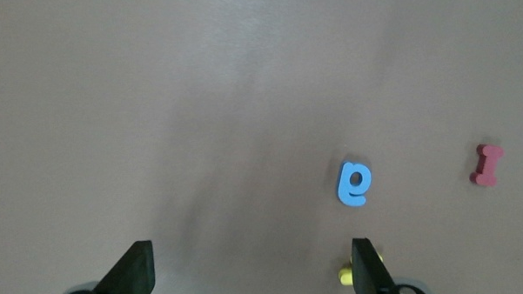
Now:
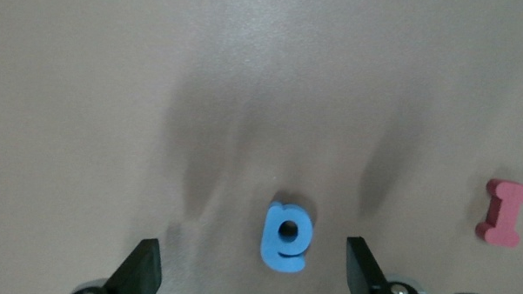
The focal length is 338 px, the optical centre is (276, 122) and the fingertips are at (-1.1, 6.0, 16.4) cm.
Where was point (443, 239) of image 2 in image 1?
[449, 183]
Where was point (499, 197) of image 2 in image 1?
[485, 155]
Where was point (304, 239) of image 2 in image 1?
[366, 183]
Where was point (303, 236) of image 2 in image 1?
[365, 181]
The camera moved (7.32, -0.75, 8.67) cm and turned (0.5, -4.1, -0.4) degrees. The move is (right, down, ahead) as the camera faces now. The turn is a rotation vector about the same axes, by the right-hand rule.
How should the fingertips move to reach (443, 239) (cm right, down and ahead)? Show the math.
In image 1: (449, 183)
Lens distortion: small
Corrected for the turn = (449, 183) rotated by (-0.5, 4.1, 0.4) degrees = (481, 190)
Parallax in y = 190 − 239 = -49 px
Pixels from centre = 190 − 122 = 68 px
Depth = (focal length × move down − pixels from centre × move ahead) ÷ parallax = (338 × (-0.75) − 68 × 8.67) ÷ (-49) = (-253.5 − 589.56) ÷ (-49) = -843.06 ÷ (-49) = 17.2 cm
Right of the camera = (x − centre x) × depth ÷ focal length = (443 − 276) × 17.2 ÷ 338 = 8.5 cm
Down from the camera = (y − centre y) × depth ÷ focal length = (239 − 122) × 17.2 ÷ 338 = 6.0 cm
Offset = (right, down, depth) − fingertips = (8.5, 6.0, 17.2) − (-1.1, 6.0, 16.4) = (9.6, 0.0, 0.8) cm
Would closing now pinch that exact spot? no
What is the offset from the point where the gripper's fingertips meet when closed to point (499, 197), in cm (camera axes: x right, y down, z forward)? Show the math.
In image 1: (485, 155)
Lens distortion: small
Corrected for the turn = (485, 155) rotated by (-0.5, 4.1, 0.4) degrees = (520, 161)
Parallax in y = 161 − 197 = -36 px
Pixels from centre = 161 − 122 = 39 px
Depth = (focal length × move down − pixels from centre × move ahead) ÷ parallax = (338 × (-0.75) − 39 × 8.67) ÷ (-36) = (-253.5 − 338.13) ÷ (-36) = -591.63 ÷ (-36) = 16.4 cm
Right of the camera ≈ 11.0 cm
Down from the camera ≈ 3.7 cm
Offset = (right, down, depth) − fingertips = (11.0, 3.7, 16.4) − (-1.1, 6.0, 16.4) = (12.1, -2.3, 0.0) cm
Would closing now pinch that exact spot? no
